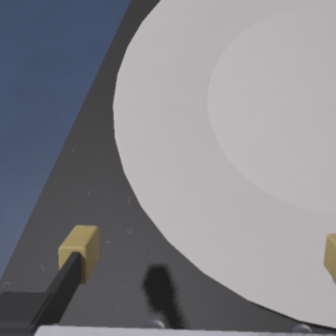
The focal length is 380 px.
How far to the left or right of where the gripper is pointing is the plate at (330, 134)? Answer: right: 7.2 centimetres
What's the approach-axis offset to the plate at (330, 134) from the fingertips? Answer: 7.8 centimetres
